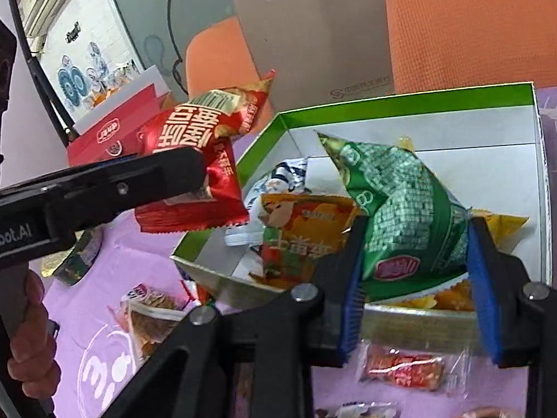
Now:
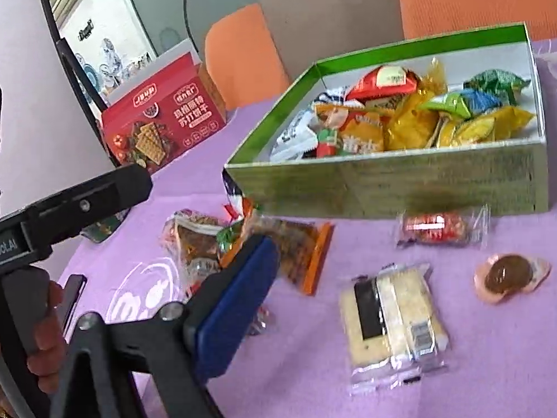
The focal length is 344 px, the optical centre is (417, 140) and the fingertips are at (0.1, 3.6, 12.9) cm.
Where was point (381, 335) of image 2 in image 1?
out of view
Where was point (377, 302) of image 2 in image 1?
out of view
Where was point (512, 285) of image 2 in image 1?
out of view
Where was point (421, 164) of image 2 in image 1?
[387, 315]
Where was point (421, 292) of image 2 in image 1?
out of view
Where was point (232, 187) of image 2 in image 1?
[183, 273]
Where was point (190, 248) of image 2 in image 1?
[144, 338]
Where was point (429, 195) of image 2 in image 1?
[399, 329]
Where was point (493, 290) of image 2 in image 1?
out of view
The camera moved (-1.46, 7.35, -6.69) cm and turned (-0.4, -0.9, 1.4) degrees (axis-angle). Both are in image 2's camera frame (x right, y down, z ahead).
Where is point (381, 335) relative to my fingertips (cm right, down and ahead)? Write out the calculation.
Same point in image 1: out of view, so can't triangulate
Depth by eye: about 18.2 cm
Right of the camera: about -2.1 cm
Down from the camera: about 11.7 cm
Offset = (right, down, depth) - fingertips = (-2.1, 11.7, 18.2) - (0.1, 3.6, 12.9) = (-2.2, 8.1, 5.3) cm
If I closed now, would that point be between the fingertips? no
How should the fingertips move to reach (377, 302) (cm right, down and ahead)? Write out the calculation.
Same point in image 1: out of view, so can't triangulate
Depth by eye: about 19.9 cm
Right of the camera: about -2.5 cm
Down from the camera: about 10.2 cm
Offset = (right, down, depth) - fingertips = (-2.5, 10.2, 19.9) - (0.1, 3.6, 12.9) = (-2.6, 6.6, 7.0) cm
If I closed now, would that point be between the fingertips? no
